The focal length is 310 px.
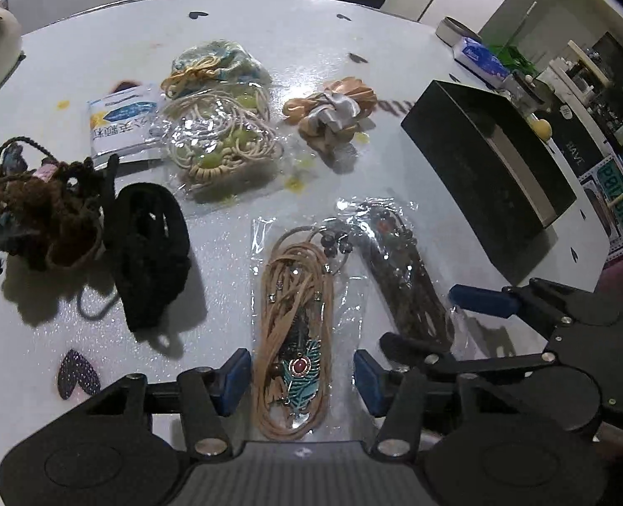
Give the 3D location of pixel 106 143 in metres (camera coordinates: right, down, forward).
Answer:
(-0.144, -0.082, 0.176)

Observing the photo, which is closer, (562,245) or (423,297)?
(423,297)

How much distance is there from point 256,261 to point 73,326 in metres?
0.119

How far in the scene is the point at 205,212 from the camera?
0.628 ft

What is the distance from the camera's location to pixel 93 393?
0.402ft

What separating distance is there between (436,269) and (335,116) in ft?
0.470

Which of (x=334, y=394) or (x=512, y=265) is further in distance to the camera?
(x=512, y=265)

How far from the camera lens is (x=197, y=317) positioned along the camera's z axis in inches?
6.38

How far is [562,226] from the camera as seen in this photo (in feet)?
1.267

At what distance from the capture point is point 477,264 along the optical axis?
0.849ft

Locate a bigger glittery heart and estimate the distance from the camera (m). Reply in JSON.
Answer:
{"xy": [77, 374], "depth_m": 0.123}

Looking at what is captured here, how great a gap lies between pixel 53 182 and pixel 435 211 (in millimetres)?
287

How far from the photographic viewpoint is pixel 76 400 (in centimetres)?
11.7

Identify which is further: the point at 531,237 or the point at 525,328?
the point at 525,328

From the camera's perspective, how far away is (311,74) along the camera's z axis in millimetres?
302

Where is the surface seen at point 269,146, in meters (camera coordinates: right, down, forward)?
(-0.028, -0.073, 0.201)

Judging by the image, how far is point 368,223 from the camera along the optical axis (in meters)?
0.227

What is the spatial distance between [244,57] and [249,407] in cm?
24.9

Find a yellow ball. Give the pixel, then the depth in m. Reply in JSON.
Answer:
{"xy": [540, 127], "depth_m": 0.518}
